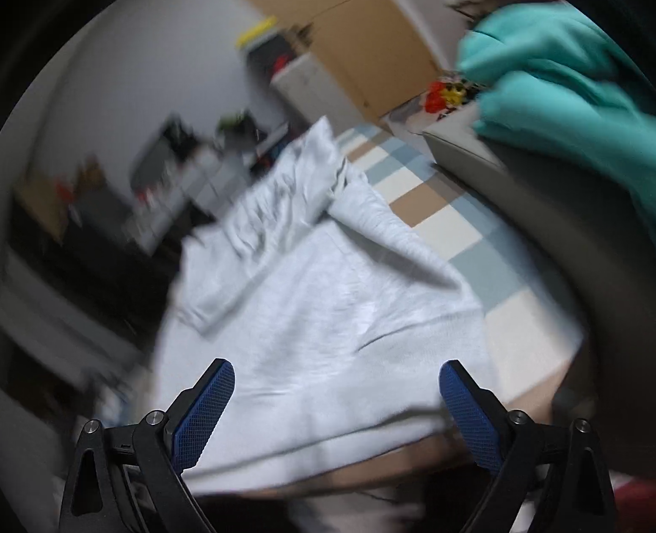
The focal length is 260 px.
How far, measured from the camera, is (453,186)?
0.24 meters

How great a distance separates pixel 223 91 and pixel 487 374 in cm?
206.8

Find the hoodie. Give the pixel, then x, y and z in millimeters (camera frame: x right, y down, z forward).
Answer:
[331, 311], at (3, 40, 230)

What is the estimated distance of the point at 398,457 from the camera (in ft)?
0.41

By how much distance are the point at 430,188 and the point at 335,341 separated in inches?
7.53

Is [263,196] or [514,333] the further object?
[263,196]

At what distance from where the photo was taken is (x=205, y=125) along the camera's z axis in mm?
1568

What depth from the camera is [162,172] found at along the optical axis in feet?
5.04

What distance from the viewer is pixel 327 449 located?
0.15 m

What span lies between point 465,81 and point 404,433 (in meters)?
1.82

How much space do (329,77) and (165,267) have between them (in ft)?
5.69

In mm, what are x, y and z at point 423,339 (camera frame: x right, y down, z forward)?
(64, 48, 161)

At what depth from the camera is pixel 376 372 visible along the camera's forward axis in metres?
0.17

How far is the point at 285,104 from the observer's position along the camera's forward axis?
1.61 m

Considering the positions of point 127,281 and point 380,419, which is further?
point 127,281

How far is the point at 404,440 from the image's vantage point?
0.13 m

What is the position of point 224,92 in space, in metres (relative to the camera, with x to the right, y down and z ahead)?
(-0.747, -1.263, 1.464)

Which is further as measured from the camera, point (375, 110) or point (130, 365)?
point (130, 365)
